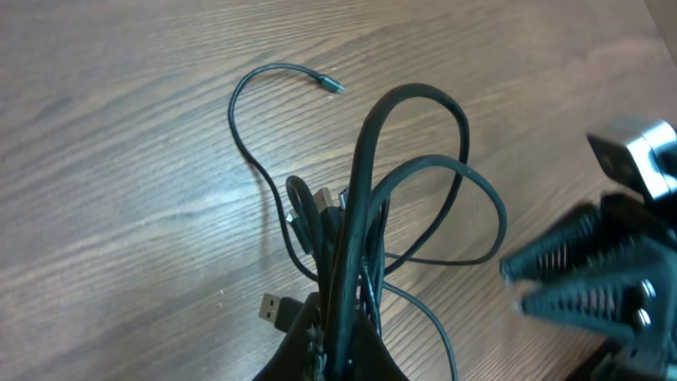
Kindly provide the distance between the point at (351,348) and the point at (179,363). Answer in inches.
Approximately 11in
Tell me whether the point at (500,30) is closer to the camera than the point at (288,229). Answer yes or no.
No
Tell me the distance from the viewpoint to the point at (179,246). Answer in inches.
Approximately 12in
Which is nearest the camera out of the point at (211,221) and the point at (351,348)?
The point at (351,348)
The point at (179,363) is how far from the camera (inches)?
Approximately 11in
How far is the point at (500,30) away from the point at (288,229) (inches)?
Approximately 17in
